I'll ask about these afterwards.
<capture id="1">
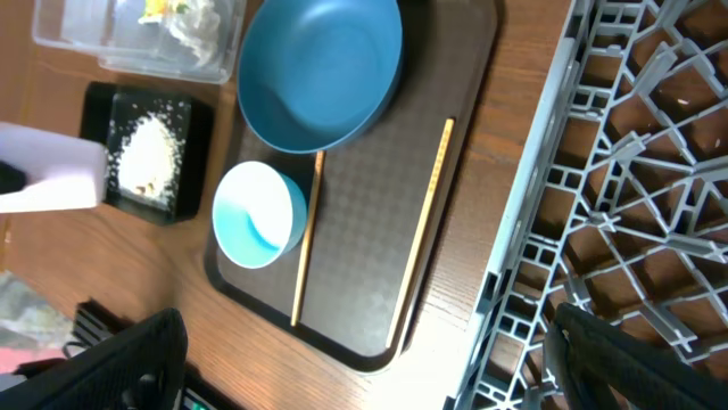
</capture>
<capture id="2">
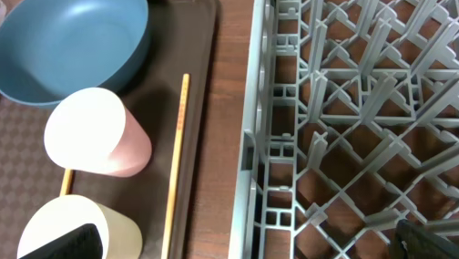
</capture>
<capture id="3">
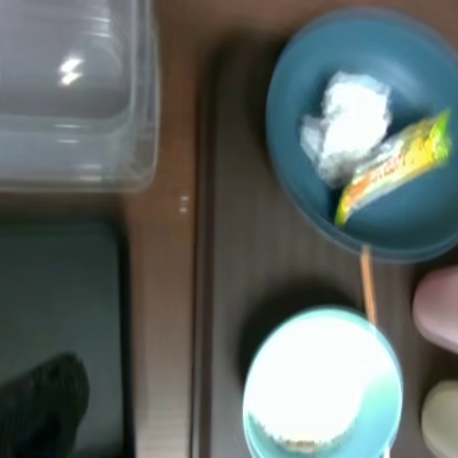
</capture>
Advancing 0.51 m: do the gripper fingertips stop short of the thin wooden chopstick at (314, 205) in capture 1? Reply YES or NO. NO
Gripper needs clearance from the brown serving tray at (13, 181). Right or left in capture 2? right
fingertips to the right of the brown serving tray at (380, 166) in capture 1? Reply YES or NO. NO
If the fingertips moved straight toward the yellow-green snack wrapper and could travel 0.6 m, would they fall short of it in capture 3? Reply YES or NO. NO
